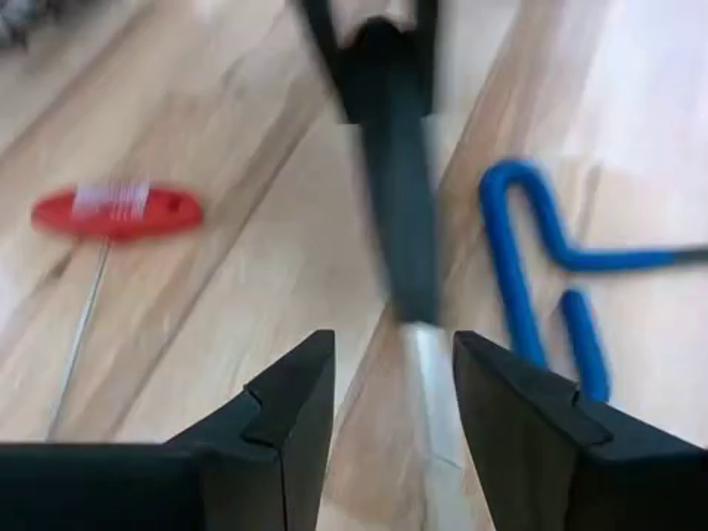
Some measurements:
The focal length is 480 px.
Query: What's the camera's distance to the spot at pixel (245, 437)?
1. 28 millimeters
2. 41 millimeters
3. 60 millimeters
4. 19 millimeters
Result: 3. 60 millimeters
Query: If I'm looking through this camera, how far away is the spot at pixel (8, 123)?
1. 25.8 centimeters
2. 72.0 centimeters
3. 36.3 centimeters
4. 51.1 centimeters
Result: 1. 25.8 centimeters
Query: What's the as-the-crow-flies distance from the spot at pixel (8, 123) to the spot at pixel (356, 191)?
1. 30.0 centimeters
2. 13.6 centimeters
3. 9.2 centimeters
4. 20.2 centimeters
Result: 4. 20.2 centimeters
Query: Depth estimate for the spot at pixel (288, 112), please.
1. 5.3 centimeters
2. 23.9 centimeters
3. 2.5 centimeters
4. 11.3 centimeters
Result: 2. 23.9 centimeters
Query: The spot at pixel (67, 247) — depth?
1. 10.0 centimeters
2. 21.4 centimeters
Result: 2. 21.4 centimeters
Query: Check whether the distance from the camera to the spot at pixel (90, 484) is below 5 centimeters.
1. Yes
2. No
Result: 1. Yes
